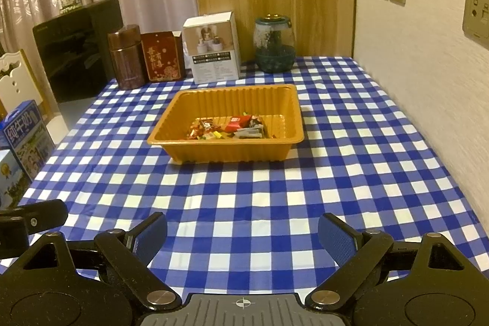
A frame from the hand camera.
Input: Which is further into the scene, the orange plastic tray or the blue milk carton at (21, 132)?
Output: blue milk carton
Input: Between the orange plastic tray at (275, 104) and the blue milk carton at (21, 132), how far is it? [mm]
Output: 953
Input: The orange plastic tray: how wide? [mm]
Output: 274
